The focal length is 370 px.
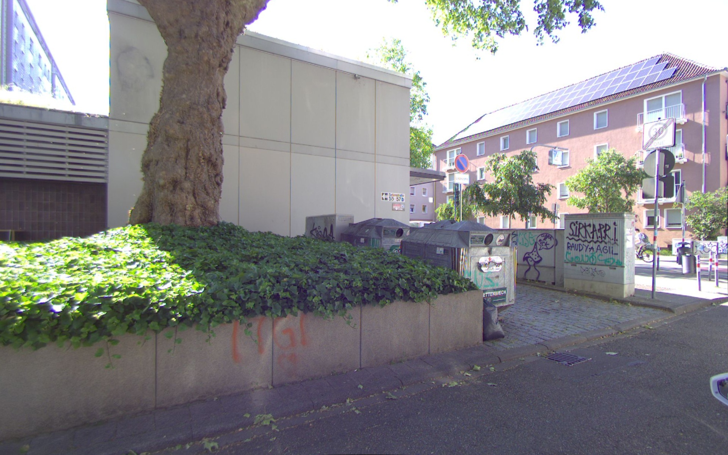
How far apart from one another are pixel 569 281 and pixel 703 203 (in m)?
21.6

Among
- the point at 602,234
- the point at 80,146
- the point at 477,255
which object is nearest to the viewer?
the point at 477,255

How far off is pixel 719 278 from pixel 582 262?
5920 millimetres

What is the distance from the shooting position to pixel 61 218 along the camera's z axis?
10071mm

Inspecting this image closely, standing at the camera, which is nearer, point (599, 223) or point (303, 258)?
point (303, 258)

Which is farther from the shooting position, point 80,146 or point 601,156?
point 601,156

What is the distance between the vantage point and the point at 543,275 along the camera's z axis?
10.2m

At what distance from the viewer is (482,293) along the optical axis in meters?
6.08

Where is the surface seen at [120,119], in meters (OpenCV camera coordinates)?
(-6.58, -2.83, 9.95)

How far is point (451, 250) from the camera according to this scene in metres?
5.77

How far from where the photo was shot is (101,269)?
3577 mm

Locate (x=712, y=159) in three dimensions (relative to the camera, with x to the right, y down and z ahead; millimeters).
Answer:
(23935, -4700, 25859)

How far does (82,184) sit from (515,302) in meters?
11.5

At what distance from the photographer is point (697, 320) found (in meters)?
6.69

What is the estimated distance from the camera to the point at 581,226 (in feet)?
30.3

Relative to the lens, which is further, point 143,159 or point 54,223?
point 54,223

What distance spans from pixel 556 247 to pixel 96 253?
9.93 m

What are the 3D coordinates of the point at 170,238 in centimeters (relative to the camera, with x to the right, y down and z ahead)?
(-286, 11, 544)

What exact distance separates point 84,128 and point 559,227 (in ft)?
41.5

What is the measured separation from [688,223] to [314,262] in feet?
97.1

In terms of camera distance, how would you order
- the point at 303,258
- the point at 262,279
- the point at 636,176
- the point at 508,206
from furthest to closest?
the point at 636,176 → the point at 508,206 → the point at 303,258 → the point at 262,279

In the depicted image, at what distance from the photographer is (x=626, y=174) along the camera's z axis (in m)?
23.0

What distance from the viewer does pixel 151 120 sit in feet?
21.1
